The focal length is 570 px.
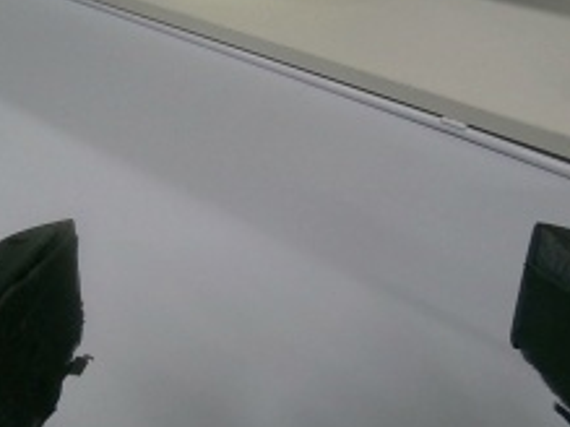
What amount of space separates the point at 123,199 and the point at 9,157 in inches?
2.39

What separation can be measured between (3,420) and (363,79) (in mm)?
200

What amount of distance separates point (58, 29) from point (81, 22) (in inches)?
0.53

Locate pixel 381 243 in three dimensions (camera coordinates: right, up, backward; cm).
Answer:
(3.2, -1.0, -19.4)

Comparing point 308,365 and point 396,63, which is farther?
point 396,63

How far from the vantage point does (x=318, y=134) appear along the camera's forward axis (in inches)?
9.17

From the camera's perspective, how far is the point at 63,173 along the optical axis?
0.223 m

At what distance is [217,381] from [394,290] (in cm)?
6.2

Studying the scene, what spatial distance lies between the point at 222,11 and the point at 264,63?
37 millimetres

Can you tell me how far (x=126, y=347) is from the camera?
0.170 metres

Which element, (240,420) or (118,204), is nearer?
(240,420)

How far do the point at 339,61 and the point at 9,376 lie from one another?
7.87 inches

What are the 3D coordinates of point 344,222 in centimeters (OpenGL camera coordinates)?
(2.1, -0.3, -20.1)

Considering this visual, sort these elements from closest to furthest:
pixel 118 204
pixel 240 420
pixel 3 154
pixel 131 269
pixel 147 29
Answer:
pixel 240 420 → pixel 131 269 → pixel 118 204 → pixel 3 154 → pixel 147 29

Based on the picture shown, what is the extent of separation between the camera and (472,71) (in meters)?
0.232

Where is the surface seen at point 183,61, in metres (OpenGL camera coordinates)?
(-0.050, 0.074, -0.273)

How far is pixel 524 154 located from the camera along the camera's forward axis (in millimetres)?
215

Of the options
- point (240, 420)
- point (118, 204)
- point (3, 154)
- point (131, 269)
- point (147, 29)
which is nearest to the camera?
point (240, 420)

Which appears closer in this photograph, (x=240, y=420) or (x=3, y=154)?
(x=240, y=420)

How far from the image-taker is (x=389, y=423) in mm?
153

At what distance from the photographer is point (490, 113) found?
8.49 inches

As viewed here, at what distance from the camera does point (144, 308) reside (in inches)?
7.05

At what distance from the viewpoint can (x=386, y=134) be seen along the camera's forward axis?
231 millimetres
